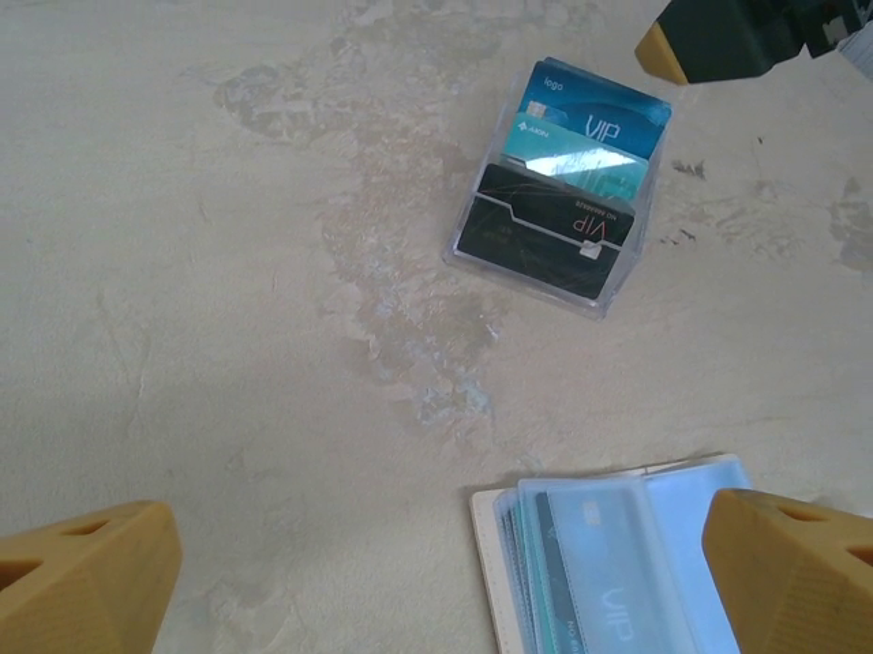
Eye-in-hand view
width of the dark VIP credit card at (547, 232)?
Answer: Roughly 5.6 cm
How long would the teal credit card at (559, 153) be if I held it up to a ruler?
Answer: Roughly 8.5 cm
Could you estimate how far the dark VIP credit card at (547, 232) is from the camera?
Answer: Roughly 30.6 cm
What's your best estimate of how long the dark VIP credit card at (547, 232) is?
Answer: Roughly 9.2 cm
How far away does the teal credit card at (559, 153) sit from the point where this was shot?
Answer: Roughly 32.0 cm
